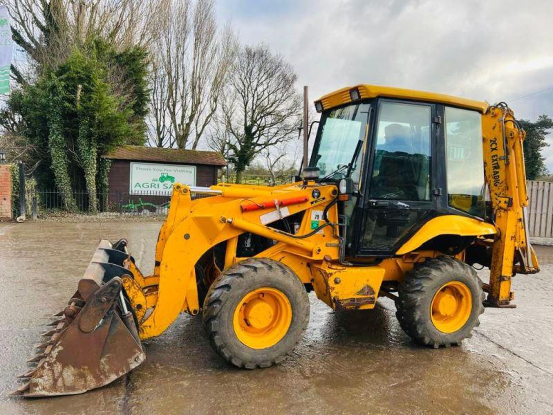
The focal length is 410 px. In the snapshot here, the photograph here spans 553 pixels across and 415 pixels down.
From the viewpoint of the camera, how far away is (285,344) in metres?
3.59

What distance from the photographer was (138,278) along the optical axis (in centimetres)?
407

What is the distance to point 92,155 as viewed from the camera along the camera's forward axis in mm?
16609

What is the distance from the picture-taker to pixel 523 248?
15.1ft

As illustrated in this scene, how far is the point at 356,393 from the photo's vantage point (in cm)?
324

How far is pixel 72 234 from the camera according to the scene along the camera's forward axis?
11.7 meters

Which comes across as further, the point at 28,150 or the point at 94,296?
the point at 28,150

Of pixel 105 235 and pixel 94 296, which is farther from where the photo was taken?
pixel 105 235

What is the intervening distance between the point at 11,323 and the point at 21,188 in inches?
449

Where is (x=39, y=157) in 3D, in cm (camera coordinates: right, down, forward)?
(-996, -210, 1745)

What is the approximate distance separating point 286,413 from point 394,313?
110 inches

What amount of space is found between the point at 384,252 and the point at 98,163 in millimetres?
15933

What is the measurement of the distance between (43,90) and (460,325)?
56.6 ft

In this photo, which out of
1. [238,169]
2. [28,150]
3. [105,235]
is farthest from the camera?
[238,169]

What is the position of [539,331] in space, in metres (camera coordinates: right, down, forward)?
(3.08, 1.45, 4.85)

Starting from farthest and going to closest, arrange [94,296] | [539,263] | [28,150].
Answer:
[28,150] → [539,263] → [94,296]

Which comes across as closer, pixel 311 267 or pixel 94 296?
pixel 94 296

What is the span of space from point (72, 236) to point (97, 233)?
0.84 metres

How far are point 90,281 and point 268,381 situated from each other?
160 centimetres

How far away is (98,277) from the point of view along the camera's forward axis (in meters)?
3.40

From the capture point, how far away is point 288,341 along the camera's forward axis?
3596 mm

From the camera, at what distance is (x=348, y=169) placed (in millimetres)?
4113

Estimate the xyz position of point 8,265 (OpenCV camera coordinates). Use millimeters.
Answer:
(-4886, 1058, 7559)
